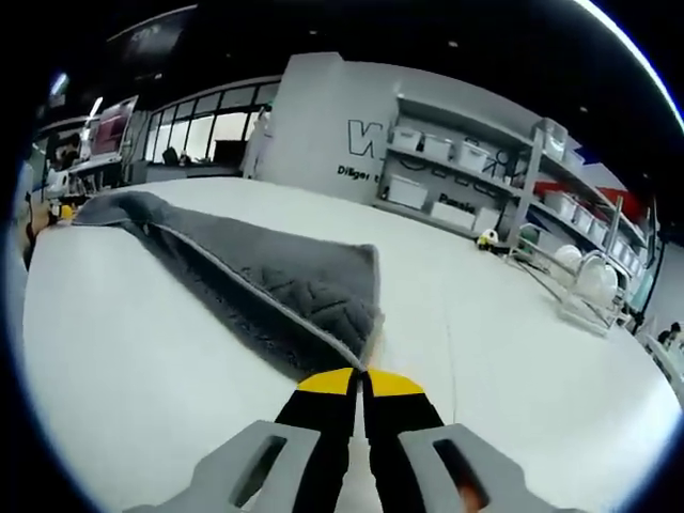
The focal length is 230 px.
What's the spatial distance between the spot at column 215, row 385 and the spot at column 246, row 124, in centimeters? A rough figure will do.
458 cm
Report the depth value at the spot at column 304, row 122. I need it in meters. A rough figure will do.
2.47 m
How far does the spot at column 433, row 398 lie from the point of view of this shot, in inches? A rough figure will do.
5 in
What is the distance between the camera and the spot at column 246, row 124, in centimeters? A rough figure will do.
323 cm
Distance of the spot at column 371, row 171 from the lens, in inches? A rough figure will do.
102 in
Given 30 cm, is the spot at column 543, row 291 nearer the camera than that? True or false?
False
